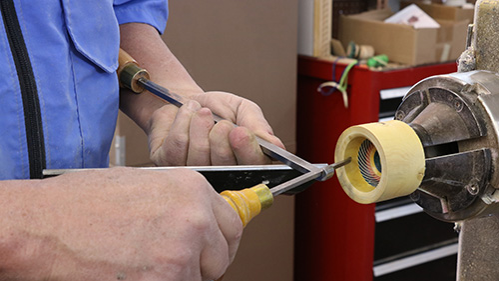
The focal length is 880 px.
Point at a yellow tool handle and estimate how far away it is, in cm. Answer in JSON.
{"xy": [249, 201], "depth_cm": 104.2}
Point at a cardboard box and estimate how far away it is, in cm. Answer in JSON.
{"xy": [404, 38], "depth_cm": 228.3}
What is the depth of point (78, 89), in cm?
126.2
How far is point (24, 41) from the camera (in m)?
1.181
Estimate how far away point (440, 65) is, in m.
2.340
